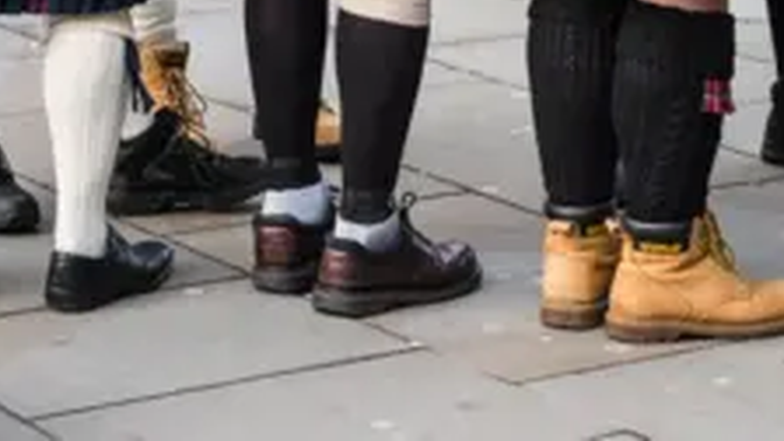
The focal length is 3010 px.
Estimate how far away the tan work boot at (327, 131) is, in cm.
647.3
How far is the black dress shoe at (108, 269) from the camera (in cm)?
535.5
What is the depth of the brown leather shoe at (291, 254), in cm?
543.8
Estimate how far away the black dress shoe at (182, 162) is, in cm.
606.2
